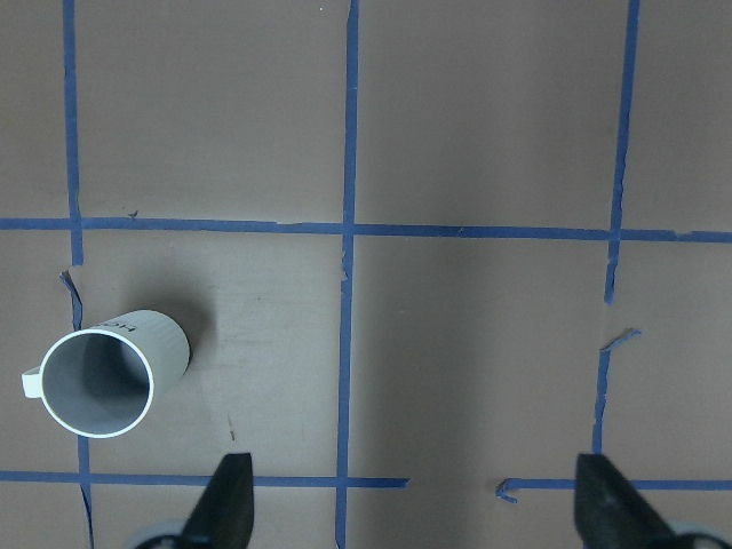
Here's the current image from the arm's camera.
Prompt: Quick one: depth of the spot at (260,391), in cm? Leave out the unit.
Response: 48.8

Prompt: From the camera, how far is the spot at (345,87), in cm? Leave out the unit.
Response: 45.7

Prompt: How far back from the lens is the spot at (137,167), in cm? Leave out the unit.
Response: 46.1

